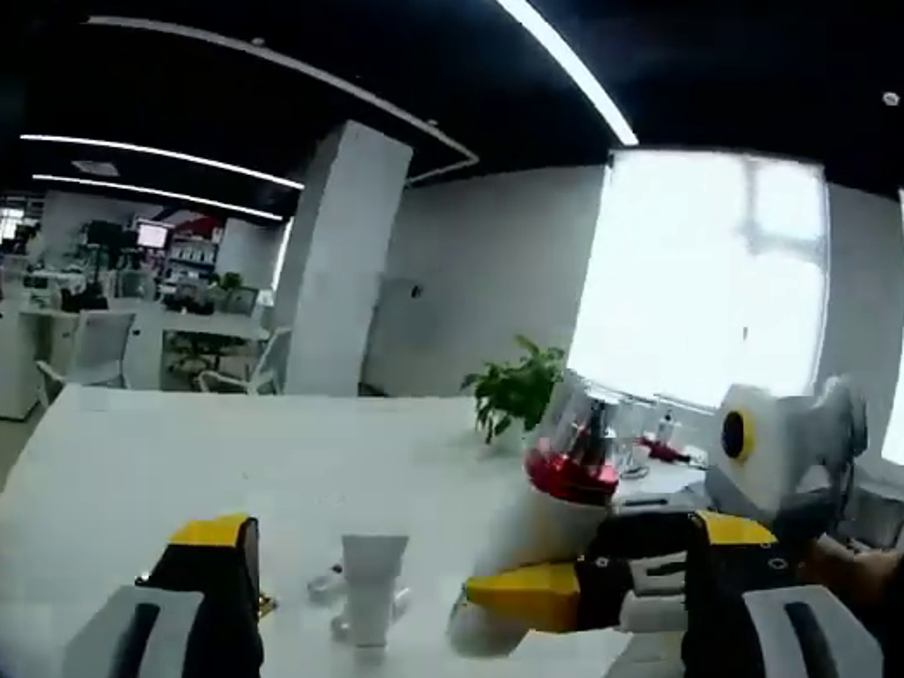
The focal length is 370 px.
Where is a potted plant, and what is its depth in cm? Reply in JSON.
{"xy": [510, 390], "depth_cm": 106.4}
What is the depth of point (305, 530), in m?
0.508
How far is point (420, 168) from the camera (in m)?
3.937
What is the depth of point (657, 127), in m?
2.149
